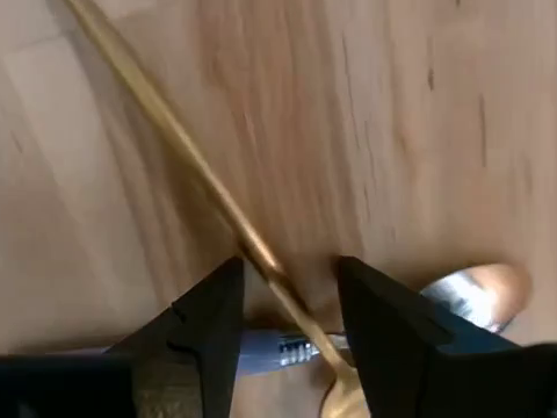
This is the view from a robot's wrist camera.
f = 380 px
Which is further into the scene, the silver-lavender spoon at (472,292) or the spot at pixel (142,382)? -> The silver-lavender spoon at (472,292)
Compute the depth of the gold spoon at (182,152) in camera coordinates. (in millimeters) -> 95 mm
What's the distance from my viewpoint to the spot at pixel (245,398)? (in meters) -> 0.122 m
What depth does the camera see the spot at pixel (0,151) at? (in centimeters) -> 8.8 cm
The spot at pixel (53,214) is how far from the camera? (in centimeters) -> 9.5 cm
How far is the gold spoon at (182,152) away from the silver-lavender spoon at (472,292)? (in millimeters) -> 95 mm
